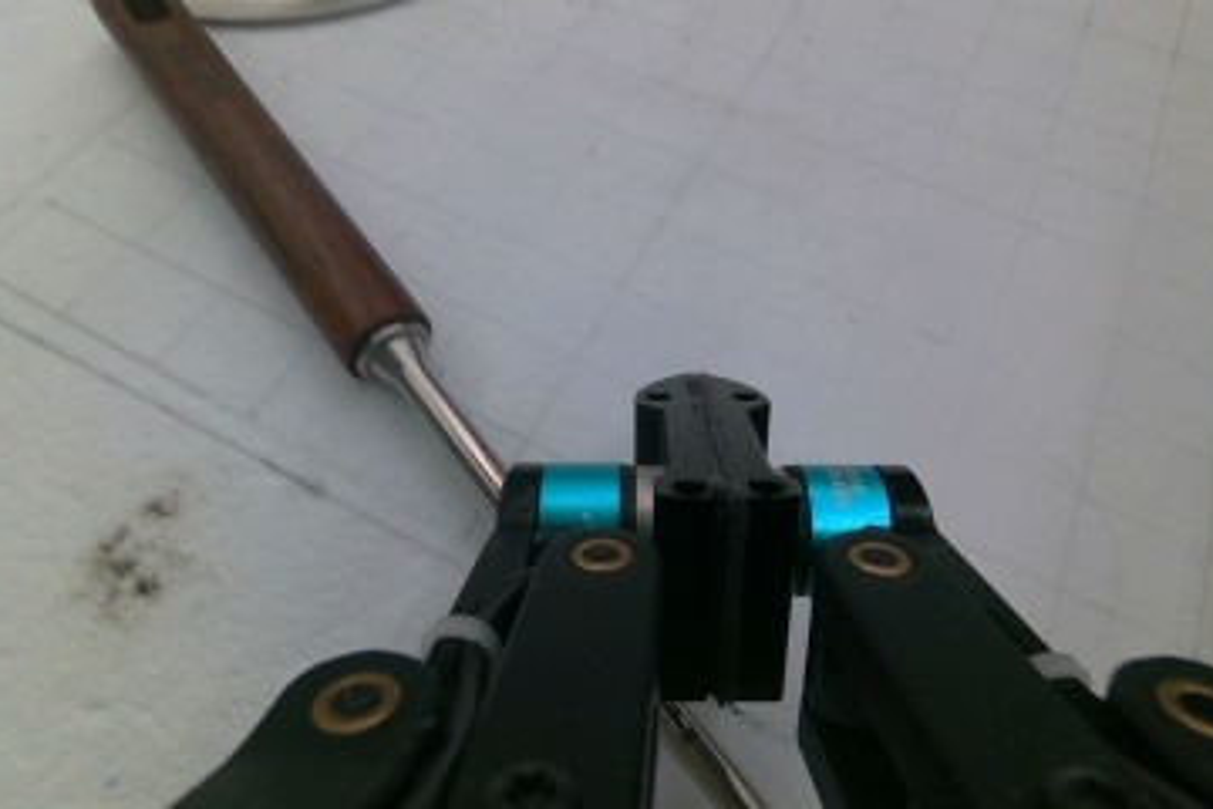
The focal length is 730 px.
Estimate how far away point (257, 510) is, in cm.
12.6
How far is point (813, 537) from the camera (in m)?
0.08
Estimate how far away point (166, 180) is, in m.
0.16
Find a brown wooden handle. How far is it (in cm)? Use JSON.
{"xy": [352, 294], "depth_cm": 13.1}
